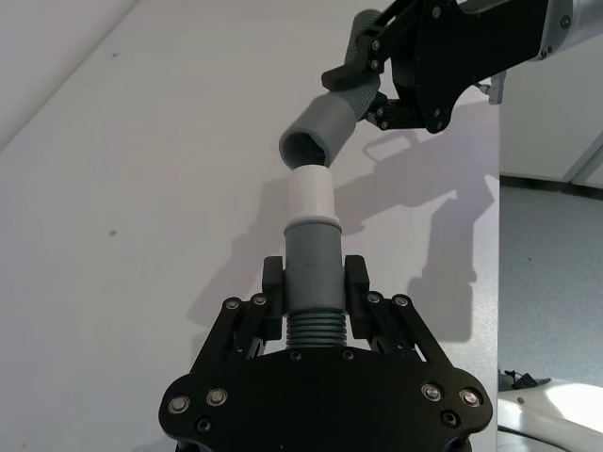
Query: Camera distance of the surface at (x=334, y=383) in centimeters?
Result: 11.3
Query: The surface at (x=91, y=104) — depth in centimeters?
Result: 40.7
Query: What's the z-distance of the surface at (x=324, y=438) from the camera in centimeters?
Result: 9.9
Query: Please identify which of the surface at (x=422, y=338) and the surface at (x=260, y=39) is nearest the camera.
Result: surface at (x=422, y=338)
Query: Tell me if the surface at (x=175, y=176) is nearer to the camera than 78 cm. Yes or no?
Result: yes
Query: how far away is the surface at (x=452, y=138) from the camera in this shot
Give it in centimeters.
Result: 33.8
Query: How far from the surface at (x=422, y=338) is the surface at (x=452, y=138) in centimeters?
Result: 25.1
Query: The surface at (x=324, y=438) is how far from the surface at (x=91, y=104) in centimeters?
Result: 43.4
